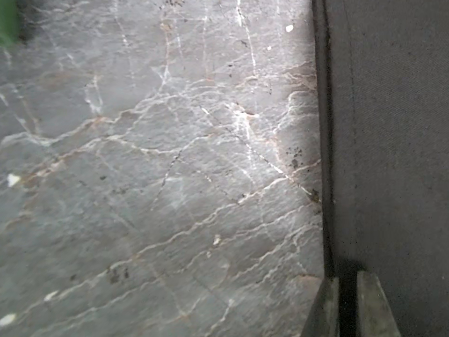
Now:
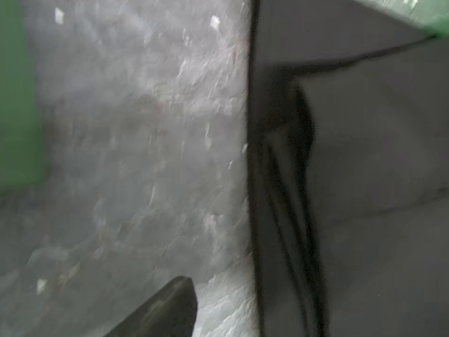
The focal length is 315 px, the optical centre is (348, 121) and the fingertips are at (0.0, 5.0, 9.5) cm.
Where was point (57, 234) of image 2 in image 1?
[37, 118]
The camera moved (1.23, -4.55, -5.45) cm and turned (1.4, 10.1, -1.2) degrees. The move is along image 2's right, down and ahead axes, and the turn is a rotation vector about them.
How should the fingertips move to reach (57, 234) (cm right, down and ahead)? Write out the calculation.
Same point in image 1: (37, 118)
Lens distortion: small
With the camera's turn undone = (37, 118) rotated by (-1.4, -10.1, 1.2) degrees = (-97, 117)
Shift in x = -97 - 57 = -154 px
Pixels from centre = -97 - 348 = -445 px
Depth = (focal length * move right - pixels from centre * move ahead) / shift = (315 * 1.23 - (-445) * (-5.45)) / (-154) = (387.45 - 2425.25) / (-154) = -2037.8 / (-154) = 13.2 cm
Right of the camera ~ -12.3 cm
Down from the camera ~ 4.5 cm
Offset = (right, down, depth) - fingertips = (-12.3, 4.5, 13.2) - (0.0, 5.0, 9.5) = (-12.3, -0.5, 3.7) cm
Would the fingertips close on that exact spot? no
